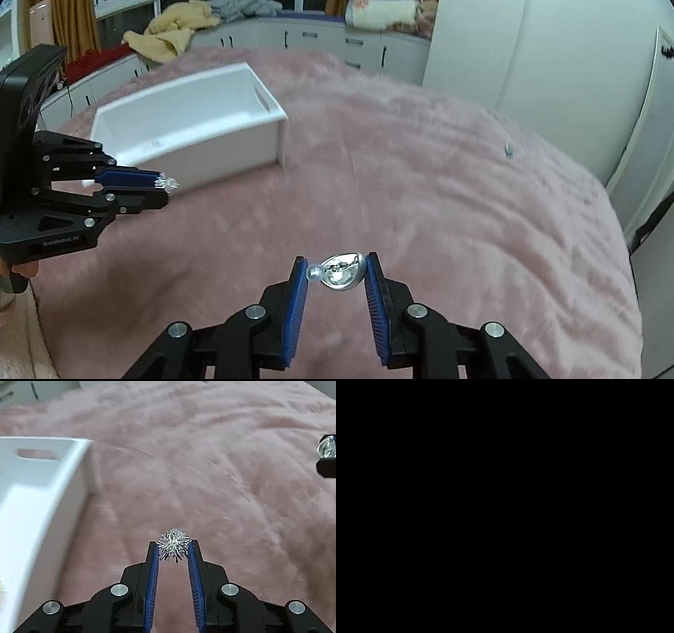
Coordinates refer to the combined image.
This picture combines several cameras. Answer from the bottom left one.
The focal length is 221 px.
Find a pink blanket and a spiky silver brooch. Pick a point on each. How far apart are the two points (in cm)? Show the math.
Pink blanket: at (239, 461), depth ≈ 36.0 cm
Spiky silver brooch: at (174, 547), depth ≈ 12.9 cm
Gap across the image ≈ 14.5 cm
Depth gap = 36.0 - 12.9 = 23.1 cm
Straight-line distance = sqrt(gap across the image^2 + depth gap^2) = sqrt(14.5^2 + 23.1^2) = 27.3 cm
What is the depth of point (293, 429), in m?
0.41
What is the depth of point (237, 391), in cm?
52.6
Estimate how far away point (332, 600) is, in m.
0.19
